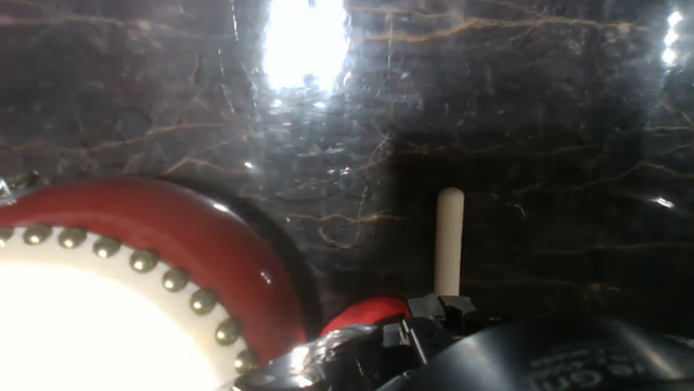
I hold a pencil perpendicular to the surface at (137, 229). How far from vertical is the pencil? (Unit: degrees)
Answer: 75
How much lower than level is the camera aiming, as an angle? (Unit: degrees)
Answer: 79
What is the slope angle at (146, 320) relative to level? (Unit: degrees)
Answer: 5
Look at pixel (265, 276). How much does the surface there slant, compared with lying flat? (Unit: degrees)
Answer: 84
